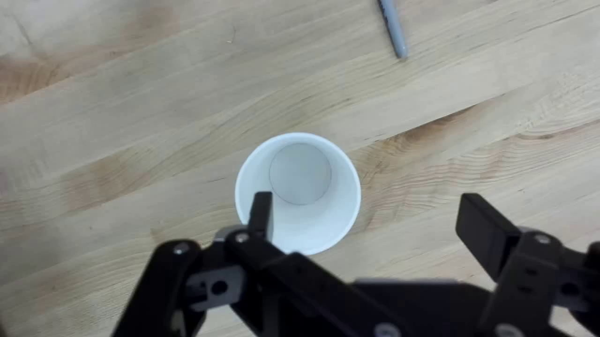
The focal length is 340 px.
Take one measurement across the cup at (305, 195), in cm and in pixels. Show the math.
Real size ≈ 8.7 cm
Endpoints: (249, 157), (351, 226)
Apparent size = sqrt((351 - 249)^2 + (226 - 157)^2) = 123 px
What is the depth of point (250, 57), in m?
0.332
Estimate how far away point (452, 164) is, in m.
0.345
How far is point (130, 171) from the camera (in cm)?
34.9
